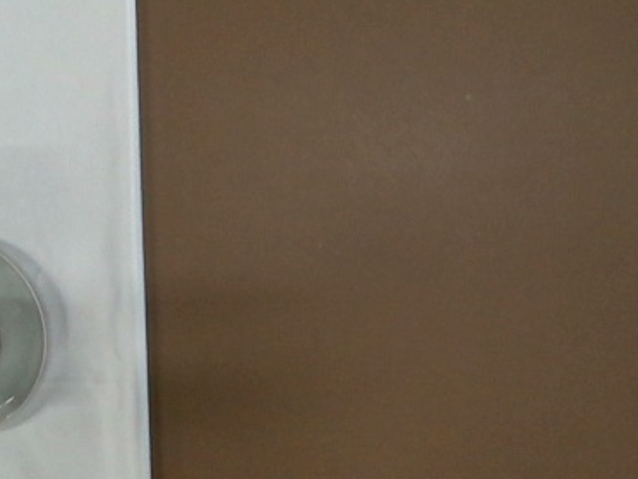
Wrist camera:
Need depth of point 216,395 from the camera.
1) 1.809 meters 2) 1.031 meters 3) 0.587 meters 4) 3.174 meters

3

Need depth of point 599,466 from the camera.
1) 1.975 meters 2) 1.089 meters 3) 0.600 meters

3

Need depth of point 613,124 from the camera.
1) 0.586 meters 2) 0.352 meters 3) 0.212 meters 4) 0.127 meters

1

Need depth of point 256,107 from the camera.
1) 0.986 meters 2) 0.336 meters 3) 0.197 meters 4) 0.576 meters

4

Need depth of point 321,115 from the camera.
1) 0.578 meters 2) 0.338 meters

1

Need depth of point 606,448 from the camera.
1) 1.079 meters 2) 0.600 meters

2

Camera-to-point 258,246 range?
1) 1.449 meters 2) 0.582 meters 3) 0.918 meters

2

